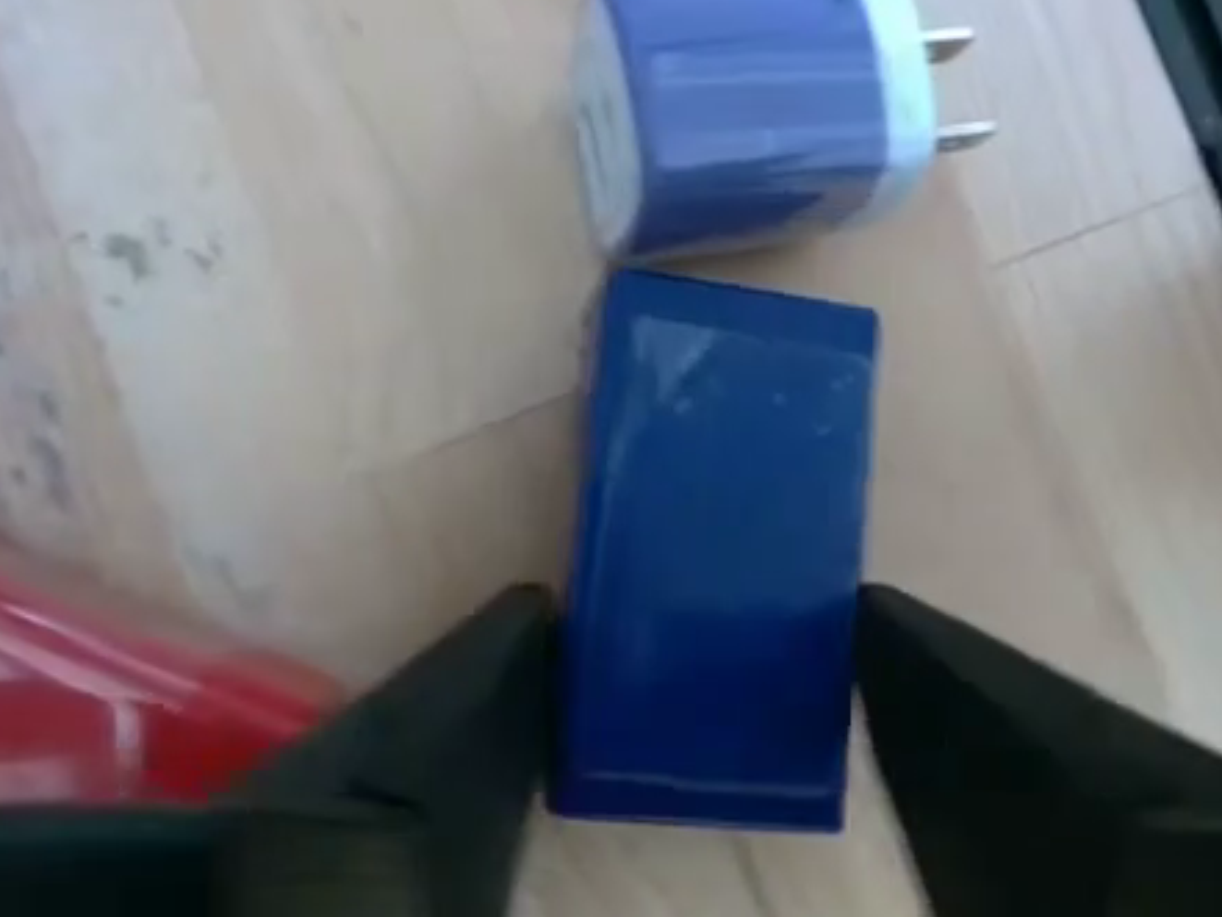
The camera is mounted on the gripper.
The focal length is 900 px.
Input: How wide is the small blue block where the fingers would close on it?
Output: The small blue block: about 3.1 cm.
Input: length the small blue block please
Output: It measures roughly 5.7 cm.
